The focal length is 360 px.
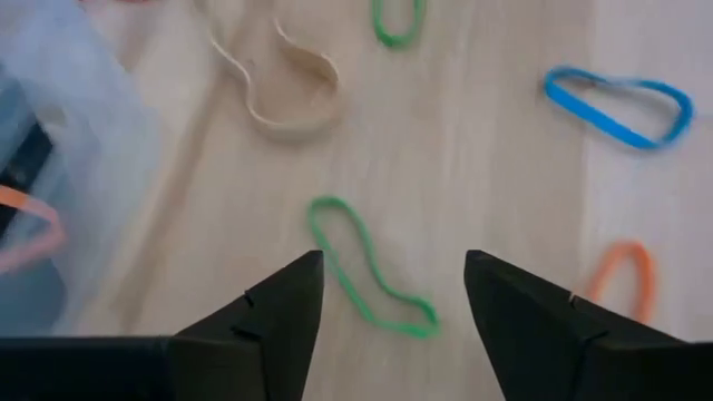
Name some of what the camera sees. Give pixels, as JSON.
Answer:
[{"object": "green rubber band", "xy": [368, 267]}]

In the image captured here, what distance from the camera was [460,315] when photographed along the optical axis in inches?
6.05

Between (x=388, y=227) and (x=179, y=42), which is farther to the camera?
(x=179, y=42)

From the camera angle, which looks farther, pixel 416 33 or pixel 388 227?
pixel 416 33

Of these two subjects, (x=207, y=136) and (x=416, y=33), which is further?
(x=416, y=33)

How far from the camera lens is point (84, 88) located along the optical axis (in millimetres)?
181

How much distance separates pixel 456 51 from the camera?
0.632ft

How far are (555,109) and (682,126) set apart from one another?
62 millimetres

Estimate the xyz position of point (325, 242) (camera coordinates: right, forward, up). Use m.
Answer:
(-0.014, 0.162, -0.018)

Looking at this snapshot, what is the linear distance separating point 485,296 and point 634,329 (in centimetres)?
3.4

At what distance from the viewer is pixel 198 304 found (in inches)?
5.99

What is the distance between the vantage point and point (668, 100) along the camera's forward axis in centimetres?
18.6

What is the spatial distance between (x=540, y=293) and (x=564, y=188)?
11.6 centimetres

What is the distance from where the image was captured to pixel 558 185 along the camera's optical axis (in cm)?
17.2

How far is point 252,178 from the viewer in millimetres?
169

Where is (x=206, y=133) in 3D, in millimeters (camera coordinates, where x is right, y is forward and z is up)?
(-74, 176, 34)

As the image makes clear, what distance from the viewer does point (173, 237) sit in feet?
0.527

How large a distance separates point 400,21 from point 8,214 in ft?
0.638
